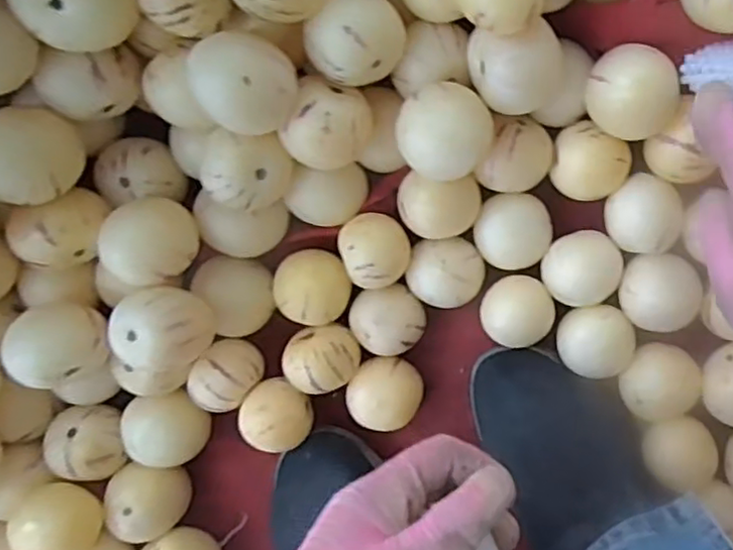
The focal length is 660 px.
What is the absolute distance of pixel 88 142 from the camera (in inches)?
16.29

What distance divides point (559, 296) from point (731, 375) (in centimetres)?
11.6

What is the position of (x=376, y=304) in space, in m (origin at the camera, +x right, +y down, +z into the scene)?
(0.009, 0.018, 0.418)

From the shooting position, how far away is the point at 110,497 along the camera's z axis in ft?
1.551

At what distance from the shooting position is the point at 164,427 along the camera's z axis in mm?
463

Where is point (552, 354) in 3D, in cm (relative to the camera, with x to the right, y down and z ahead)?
(12.2, 5.2, 41.9)

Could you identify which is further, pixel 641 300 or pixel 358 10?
pixel 641 300

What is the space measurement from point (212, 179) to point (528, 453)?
249mm

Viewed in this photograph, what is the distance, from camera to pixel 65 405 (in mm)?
483

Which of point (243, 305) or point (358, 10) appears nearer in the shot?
point (358, 10)

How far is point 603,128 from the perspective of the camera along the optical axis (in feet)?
1.188

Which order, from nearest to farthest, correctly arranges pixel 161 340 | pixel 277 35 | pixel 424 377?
1. pixel 277 35
2. pixel 161 340
3. pixel 424 377

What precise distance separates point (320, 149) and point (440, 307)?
12.7 centimetres

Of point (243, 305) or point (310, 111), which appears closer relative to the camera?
point (310, 111)

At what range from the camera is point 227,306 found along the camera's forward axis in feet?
1.414

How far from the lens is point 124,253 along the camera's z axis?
1.319ft

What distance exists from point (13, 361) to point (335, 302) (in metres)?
0.173

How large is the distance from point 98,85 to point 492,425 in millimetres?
296

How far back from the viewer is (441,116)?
35.5 centimetres

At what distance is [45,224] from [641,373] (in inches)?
13.84

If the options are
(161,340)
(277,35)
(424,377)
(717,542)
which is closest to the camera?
(717,542)

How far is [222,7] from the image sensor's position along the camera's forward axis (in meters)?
0.342

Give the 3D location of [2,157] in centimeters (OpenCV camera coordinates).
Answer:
(-17.4, -5.9, 37.6)
